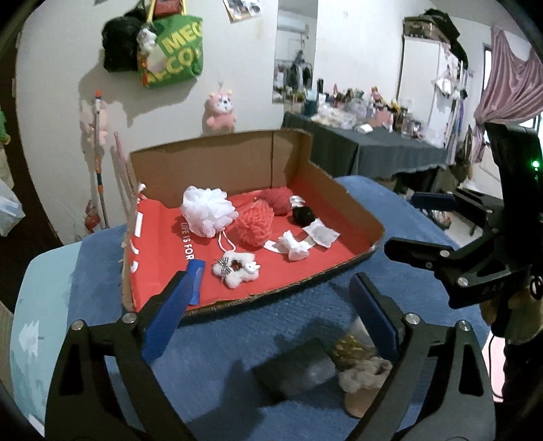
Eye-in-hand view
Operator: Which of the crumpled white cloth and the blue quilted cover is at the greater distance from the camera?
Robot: crumpled white cloth
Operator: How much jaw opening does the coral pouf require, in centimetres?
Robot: 5.5
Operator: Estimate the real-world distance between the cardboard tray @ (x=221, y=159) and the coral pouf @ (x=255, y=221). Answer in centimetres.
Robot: 15.9
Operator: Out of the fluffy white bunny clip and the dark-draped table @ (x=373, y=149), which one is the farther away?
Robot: dark-draped table
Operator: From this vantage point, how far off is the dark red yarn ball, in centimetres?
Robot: 39.6
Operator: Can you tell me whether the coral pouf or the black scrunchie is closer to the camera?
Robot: coral pouf
